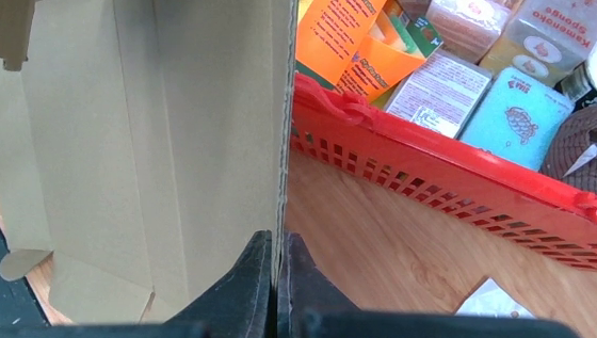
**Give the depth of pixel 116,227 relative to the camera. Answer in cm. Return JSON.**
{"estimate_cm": 39.3}

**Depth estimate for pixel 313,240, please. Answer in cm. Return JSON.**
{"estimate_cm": 49.8}

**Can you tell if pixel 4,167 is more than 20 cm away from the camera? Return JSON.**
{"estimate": true}

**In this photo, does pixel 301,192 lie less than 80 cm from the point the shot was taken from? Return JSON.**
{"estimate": true}

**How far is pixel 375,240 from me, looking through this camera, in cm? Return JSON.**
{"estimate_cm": 49.7}

